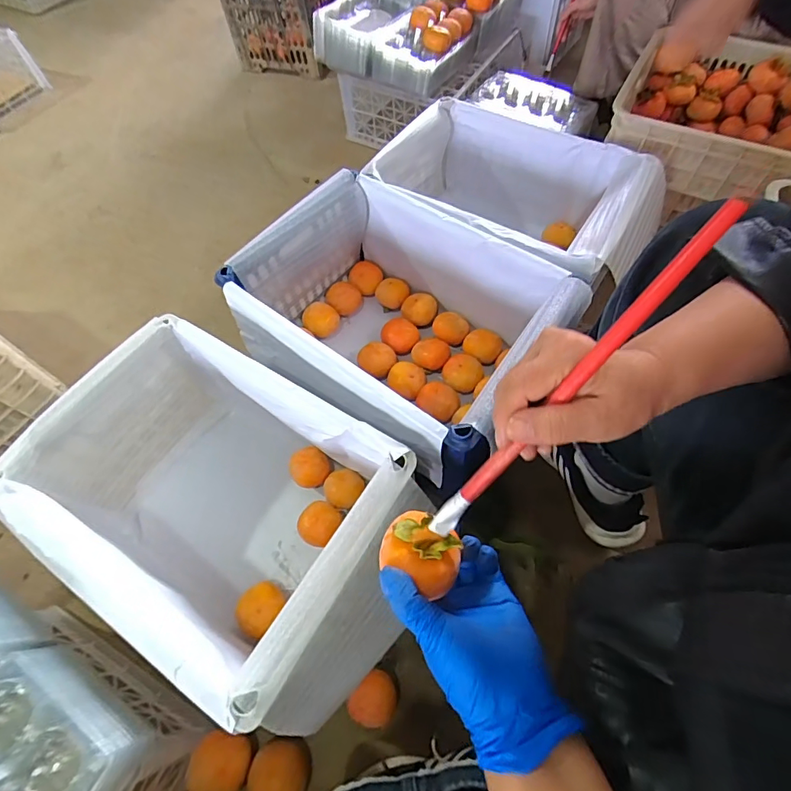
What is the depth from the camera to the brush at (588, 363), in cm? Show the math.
Opposite edges: (743, 200), (433, 533)
Physical span parallel to the image plane ~ 26.4 cm
Span in pixels = sqrt((743 - 433)**2 + (533 - 200)**2) = 455 px
Focal length ~ 450 px
Distance = focal length * physical span / span in pixels = 450 * 26.4 / 455 = 26.1 cm
